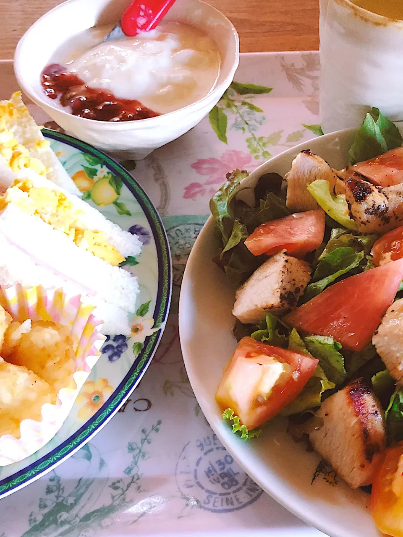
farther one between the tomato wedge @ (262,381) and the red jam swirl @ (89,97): The red jam swirl
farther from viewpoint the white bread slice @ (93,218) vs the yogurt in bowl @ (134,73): The yogurt in bowl
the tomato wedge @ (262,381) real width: 35 millimetres
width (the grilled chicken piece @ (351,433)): 32 millimetres
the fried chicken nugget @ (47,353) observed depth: 326 millimetres
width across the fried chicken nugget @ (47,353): 34 millimetres
